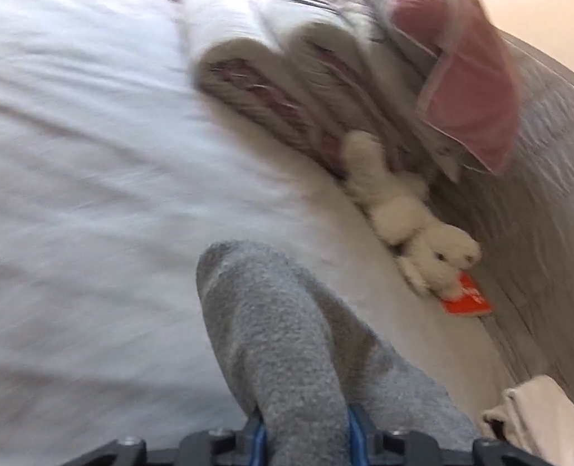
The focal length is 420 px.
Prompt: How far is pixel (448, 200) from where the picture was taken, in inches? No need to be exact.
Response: Close to 39 inches.

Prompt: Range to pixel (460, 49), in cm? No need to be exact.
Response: Depth: 56 centimeters.

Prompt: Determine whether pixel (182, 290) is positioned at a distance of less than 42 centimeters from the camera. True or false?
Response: True.

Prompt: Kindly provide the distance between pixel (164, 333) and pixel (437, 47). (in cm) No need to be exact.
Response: Estimated: 57 centimeters.

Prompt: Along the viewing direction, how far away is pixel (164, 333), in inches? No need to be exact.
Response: Estimated at 10 inches.

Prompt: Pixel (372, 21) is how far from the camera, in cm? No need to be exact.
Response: About 64 centimeters from the camera.

